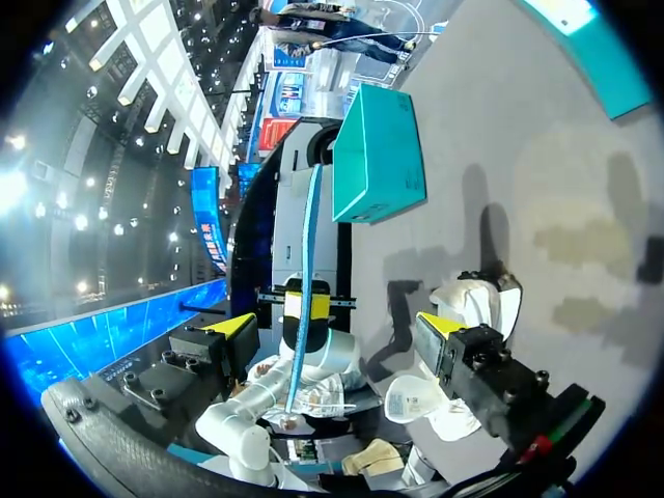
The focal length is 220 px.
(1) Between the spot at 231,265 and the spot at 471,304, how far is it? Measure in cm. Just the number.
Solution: 274.5
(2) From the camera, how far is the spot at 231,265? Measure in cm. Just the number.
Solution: 251.8
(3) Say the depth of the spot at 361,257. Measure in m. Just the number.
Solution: 0.891
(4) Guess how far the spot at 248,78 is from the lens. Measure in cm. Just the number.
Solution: 569.5
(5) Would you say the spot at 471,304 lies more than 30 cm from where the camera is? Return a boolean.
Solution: false
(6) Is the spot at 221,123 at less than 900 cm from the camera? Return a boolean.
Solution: true
